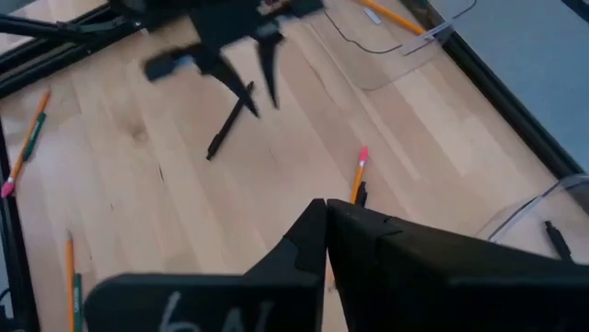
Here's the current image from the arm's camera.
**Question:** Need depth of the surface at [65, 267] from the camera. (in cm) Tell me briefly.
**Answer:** 43.0 cm.

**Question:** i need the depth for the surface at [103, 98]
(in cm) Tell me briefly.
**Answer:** It's roughly 51.4 cm from the lens.

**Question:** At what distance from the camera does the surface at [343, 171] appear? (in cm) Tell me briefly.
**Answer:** It's about 42.6 cm away.

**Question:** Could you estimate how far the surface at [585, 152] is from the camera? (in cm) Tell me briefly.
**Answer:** 38.0 cm or so.

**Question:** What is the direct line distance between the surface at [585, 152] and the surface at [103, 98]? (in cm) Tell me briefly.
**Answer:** 72.5 cm or so.

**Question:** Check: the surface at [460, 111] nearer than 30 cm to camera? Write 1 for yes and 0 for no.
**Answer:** 0

